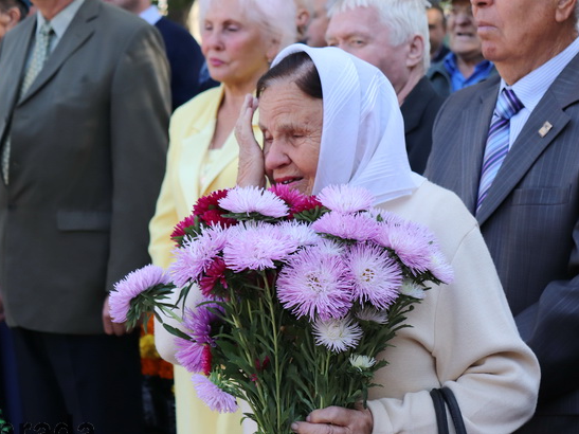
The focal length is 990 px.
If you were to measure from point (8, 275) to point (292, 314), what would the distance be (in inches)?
111

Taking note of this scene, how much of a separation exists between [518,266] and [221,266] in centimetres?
140

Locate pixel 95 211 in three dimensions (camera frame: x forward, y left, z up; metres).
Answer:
(4.58, 0.90, 0.03)

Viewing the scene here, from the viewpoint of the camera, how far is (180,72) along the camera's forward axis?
614 centimetres

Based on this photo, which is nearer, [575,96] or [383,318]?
[383,318]

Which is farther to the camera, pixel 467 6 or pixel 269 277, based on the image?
pixel 467 6

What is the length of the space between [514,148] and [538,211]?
9.7 inches

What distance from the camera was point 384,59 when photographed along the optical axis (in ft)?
14.6

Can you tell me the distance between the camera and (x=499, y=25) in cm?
338

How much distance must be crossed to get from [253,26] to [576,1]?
153 cm

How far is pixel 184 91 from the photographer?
6046 mm

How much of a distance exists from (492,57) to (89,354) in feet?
7.57

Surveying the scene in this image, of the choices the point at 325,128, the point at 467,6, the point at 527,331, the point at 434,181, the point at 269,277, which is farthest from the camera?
the point at 467,6

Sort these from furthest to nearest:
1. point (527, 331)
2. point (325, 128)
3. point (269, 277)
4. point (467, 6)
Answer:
1. point (467, 6)
2. point (527, 331)
3. point (325, 128)
4. point (269, 277)

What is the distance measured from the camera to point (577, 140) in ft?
10.3

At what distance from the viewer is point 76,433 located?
453 centimetres

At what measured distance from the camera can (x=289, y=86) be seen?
2.61 meters

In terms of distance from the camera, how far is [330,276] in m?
2.01

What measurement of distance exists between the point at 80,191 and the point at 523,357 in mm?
2657

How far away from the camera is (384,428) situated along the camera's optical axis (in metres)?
2.27

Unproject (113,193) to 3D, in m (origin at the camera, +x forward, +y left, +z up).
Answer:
(4.55, 0.81, 0.11)

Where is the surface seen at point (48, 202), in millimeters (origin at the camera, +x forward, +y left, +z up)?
(4533, 1110, 66)

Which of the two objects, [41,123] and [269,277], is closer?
[269,277]
